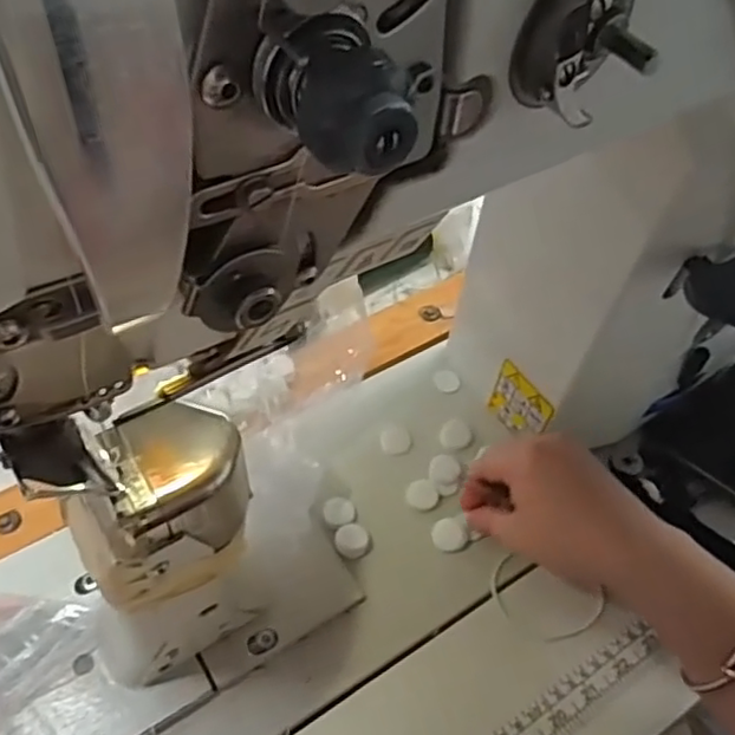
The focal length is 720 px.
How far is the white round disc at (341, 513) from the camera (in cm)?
47.5
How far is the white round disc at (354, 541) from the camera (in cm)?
46.1
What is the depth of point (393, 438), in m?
0.51
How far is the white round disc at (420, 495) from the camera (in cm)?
48.4
